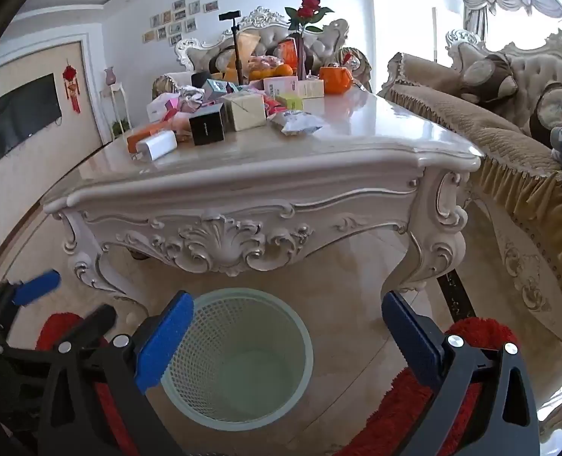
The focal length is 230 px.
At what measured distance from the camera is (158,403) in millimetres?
403

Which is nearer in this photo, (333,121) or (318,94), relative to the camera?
(333,121)

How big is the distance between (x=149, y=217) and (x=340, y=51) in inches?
64.86

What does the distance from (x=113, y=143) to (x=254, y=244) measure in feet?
1.612

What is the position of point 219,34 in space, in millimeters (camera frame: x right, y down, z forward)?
(-710, -2137, 1822)

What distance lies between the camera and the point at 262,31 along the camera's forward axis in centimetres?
163.6

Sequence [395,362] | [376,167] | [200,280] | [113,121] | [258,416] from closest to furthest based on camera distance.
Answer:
[376,167] < [258,416] < [395,362] < [200,280] < [113,121]

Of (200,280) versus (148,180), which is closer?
(148,180)

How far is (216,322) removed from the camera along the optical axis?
1.383 ft

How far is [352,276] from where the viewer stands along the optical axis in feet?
2.215

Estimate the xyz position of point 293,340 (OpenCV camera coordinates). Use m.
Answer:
(0.020, 0.198, 0.374)

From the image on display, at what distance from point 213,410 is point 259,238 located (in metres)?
0.326

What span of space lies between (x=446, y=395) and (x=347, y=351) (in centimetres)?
53.7

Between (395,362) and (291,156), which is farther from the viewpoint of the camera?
(395,362)

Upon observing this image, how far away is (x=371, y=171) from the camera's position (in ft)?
0.894

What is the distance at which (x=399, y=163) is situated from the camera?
24.0cm

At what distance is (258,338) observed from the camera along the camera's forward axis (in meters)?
0.473

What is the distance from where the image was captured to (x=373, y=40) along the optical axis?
2.011m

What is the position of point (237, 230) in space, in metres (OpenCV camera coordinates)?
(-0.059, 0.003, 0.316)

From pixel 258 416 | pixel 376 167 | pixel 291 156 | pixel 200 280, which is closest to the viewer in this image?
pixel 291 156

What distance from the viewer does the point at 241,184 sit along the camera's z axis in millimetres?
260

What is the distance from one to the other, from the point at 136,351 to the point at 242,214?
24.3 cm

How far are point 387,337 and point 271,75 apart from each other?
0.962 meters
